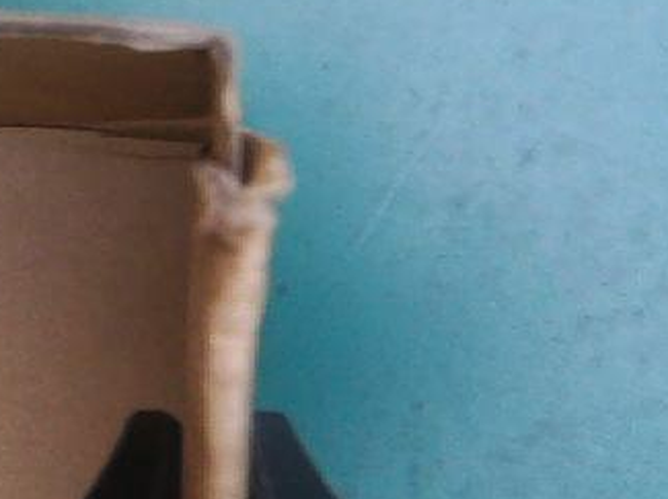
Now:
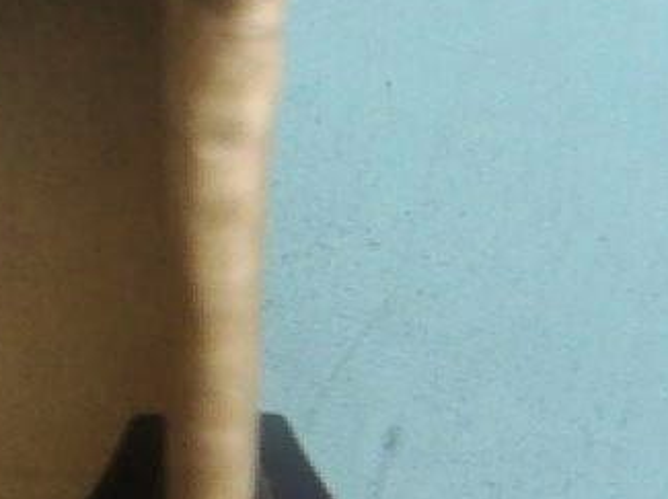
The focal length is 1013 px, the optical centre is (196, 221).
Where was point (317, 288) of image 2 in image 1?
[663, 380]
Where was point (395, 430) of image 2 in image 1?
out of view
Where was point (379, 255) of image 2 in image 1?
out of view
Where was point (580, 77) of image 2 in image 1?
out of view
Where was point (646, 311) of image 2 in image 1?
out of view
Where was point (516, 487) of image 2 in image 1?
out of view
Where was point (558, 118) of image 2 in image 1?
out of view
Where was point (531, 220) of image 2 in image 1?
out of view
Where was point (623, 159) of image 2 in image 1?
out of view
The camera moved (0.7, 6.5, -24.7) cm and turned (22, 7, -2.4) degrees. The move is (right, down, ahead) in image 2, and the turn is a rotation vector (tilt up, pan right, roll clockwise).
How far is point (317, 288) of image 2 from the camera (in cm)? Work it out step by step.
In image 1: (663, 380)
Lens distortion: small
With the camera's turn undone = (663, 380) rotated by (-22, -7, 2.4) degrees = (560, 827)
Disparity in y = 827 - 288 = 539 px
Pixels from centre = 827 - 221 = 606 px
Depth = (focal length · move down - pixels from centre · move ahead) / disparity = (1013 · 6.5 - 606 · (-24.7)) / 539 = (6584.5 - (-14968.2)) / 539 = 21552.7 / 539 = 40.0 cm
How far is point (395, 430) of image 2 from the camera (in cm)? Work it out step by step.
In image 1: out of view, so can't triangulate
Estimated depth ≈ 38.9 cm
